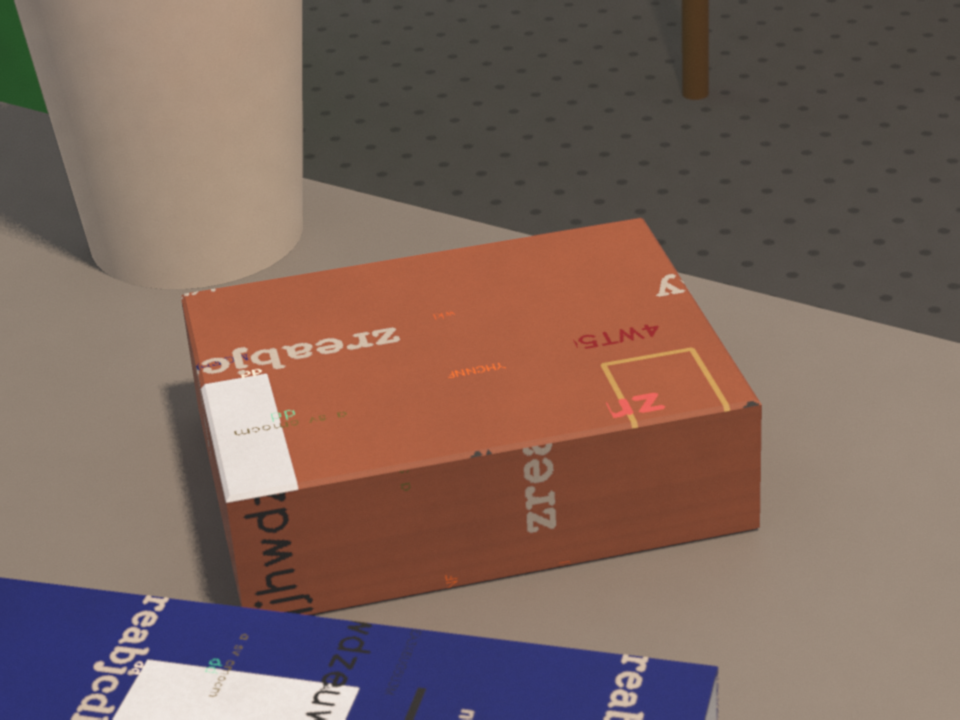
1. Need depth of the box at (467,417) from the camera. I need it in inches. Round it. Just the number.
14
2. Need depth of point (937,440) from the camera. I need it in inches. Round it. Just the number.
16
3. How much distance separates the camera from point (762,222)? I need it in inches. Round it. Just the number.
77
4. Tell me the distance from the camera to point (113,126). I need it in inches. Round it. Just the number.
17
